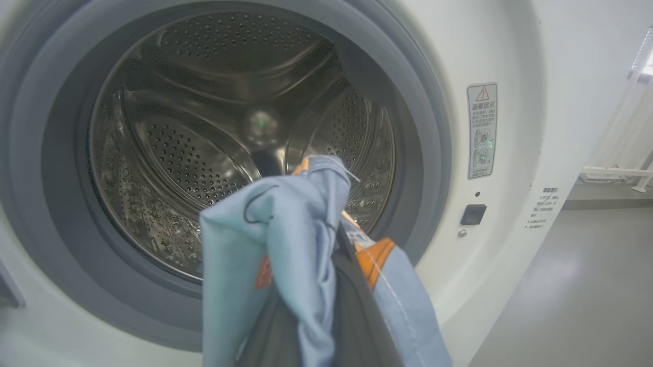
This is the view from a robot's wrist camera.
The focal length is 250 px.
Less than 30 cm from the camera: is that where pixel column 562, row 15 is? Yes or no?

yes

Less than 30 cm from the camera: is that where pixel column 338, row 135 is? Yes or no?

no

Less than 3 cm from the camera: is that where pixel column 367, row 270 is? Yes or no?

no

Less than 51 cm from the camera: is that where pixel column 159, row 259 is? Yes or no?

yes

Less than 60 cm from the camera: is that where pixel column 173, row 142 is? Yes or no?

yes

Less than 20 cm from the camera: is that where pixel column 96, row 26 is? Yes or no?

yes

